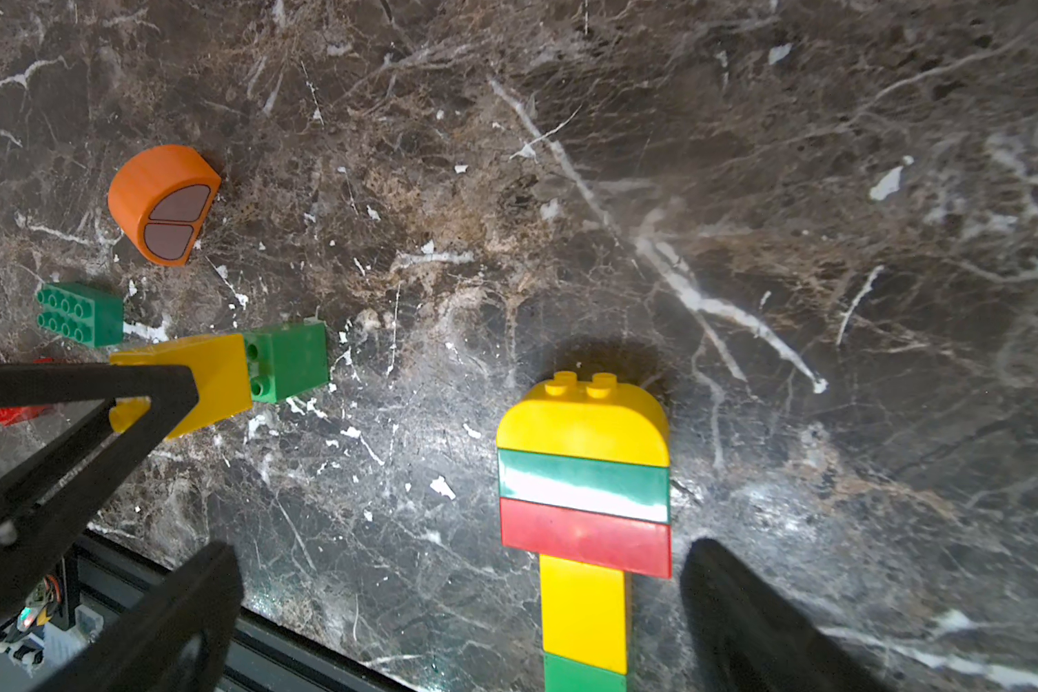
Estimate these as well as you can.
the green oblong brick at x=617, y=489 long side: 0.06 m
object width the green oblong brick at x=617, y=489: 0.02 m
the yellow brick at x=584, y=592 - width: 0.03 m
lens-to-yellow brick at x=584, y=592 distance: 0.18 m
